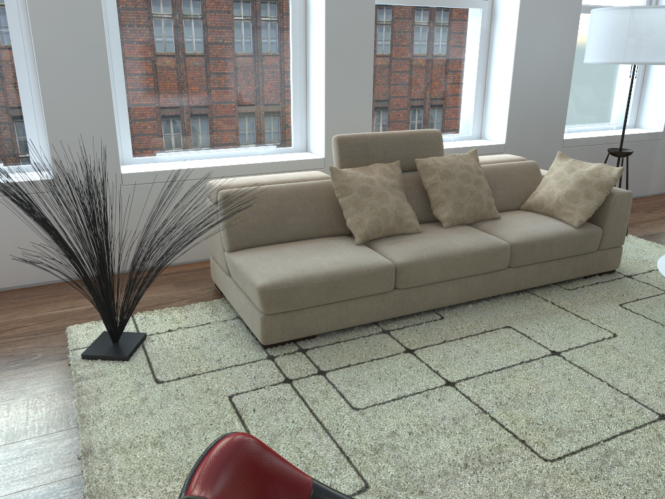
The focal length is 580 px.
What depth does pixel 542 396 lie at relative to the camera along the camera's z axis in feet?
8.20

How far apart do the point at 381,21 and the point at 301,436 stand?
3460 mm

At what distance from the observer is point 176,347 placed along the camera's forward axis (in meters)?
2.90

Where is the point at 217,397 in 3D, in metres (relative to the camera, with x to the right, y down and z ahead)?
(-0.49, 0.64, 2.48)

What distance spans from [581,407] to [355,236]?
1.46 m

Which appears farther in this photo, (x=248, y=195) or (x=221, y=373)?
(x=248, y=195)

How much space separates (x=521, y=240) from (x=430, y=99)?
1978mm

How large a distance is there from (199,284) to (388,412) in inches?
70.0

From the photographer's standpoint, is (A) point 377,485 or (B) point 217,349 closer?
(A) point 377,485

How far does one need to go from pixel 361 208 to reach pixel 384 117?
1742 mm

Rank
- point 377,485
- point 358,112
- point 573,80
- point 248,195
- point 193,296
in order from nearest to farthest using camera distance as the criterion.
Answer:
point 377,485, point 248,195, point 193,296, point 358,112, point 573,80

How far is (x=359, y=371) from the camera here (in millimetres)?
2687

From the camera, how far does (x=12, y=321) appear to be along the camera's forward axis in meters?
3.19

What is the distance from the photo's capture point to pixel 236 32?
4.09 metres

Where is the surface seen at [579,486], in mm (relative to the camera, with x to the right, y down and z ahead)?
(850, 814, 1982)

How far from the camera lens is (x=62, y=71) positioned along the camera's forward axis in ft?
11.1

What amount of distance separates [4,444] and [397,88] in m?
3.78

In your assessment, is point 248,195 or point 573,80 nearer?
point 248,195

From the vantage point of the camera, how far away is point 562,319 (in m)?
3.22

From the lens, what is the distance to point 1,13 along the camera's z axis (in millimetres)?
3457

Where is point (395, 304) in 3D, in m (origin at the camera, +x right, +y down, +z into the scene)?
(0.34, 0.30, 3.13)

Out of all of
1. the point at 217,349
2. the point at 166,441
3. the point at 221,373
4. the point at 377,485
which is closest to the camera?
the point at 377,485

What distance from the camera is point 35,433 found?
2.27 m
